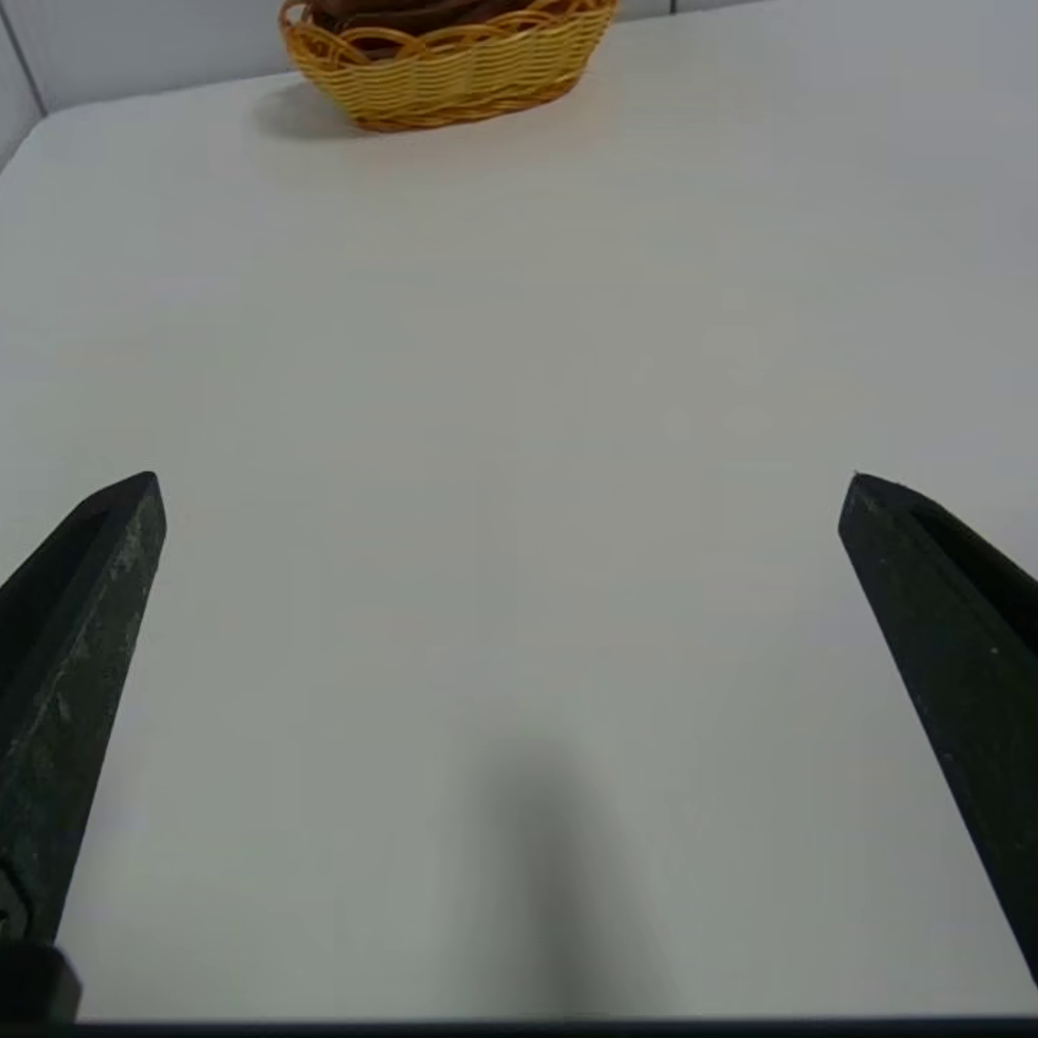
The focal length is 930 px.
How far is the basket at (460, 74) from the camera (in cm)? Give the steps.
Real size ≈ 14.5 cm
Opposite edges: (296, 65), (584, 65)
Size in the image = 584 - 296 = 288 px
Depth = focal length * real size / size in the image = 930 * 14.5 / 288 = 46.8 cm
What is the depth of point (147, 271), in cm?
41.9
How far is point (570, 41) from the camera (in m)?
0.453
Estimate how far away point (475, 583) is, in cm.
25.9
